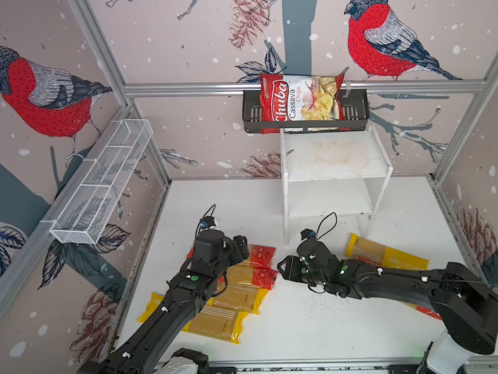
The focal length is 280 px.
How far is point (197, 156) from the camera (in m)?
1.20
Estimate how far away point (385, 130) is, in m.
1.12
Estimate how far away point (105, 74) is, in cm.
88.6
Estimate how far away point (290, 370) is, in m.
0.78
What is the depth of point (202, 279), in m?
0.61
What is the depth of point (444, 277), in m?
0.50
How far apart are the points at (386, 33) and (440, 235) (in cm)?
71.5
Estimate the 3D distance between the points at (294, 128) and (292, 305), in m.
0.56
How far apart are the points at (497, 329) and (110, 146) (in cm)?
102.3
